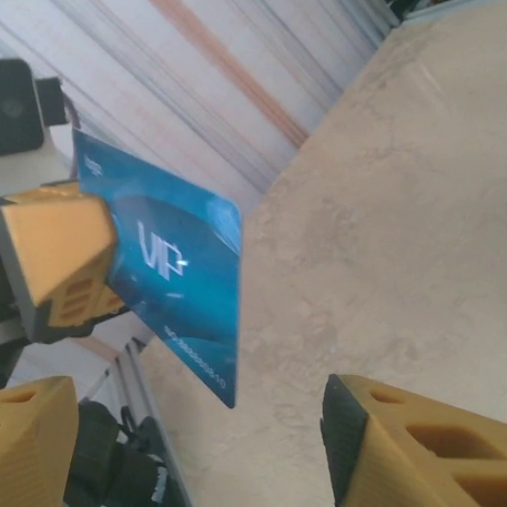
Operator: Using the camera on the wrist, should the hand be nudged up or down to point right at the thin blue plastic credit card seen at (x=184, y=274)?
Robot: Up
